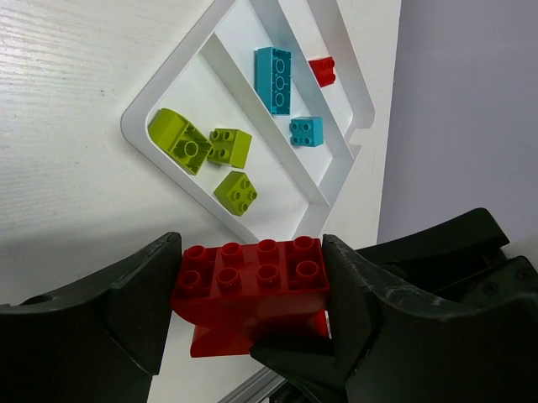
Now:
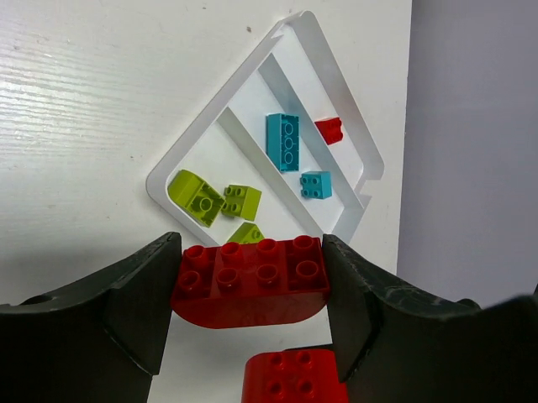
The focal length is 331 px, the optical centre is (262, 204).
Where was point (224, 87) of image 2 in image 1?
[208, 11]
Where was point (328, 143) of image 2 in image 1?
[321, 85]
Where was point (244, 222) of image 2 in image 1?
[231, 170]
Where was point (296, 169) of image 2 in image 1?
[287, 112]
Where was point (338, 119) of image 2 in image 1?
[331, 59]
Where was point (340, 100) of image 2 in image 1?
[333, 37]
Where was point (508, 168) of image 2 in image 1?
[496, 118]
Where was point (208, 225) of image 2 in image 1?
[194, 172]
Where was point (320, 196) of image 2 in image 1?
[311, 143]
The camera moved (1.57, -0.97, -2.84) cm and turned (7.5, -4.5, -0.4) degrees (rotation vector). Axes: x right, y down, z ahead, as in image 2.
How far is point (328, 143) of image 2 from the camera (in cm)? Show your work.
Same point in image 1: (321, 85)
Lens distortion: small
Corrected for the turn = (321, 85) rotated by (-7.5, 4.5, 0.4) degrees = (346, 131)
Shift in x = 346 - 328 = 18 px
Pixels from centre = 346 - 262 = 84 px
Depth = (focal length · move right - pixels from centre · move ahead) / shift = (331 · 1.57 - 84 · (-2.84)) / 18 = (519.67 - (-238.56)) / 18 = 758.23 / 18 = 42.1 cm
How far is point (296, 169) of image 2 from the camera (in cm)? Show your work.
Same point in image 1: (287, 112)
Lens distortion: small
Corrected for the turn = (287, 112) rotated by (-7.5, 4.5, 0.4) degrees = (313, 157)
Shift in x = 313 - 296 = 17 px
Pixels from centre = 313 - 262 = 51 px
Depth = (focal length · move right - pixels from centre · move ahead) / shift = (331 · 1.57 - 51 · (-2.84)) / 17 = (519.67 - (-144.84)) / 17 = 664.51 / 17 = 39.1 cm
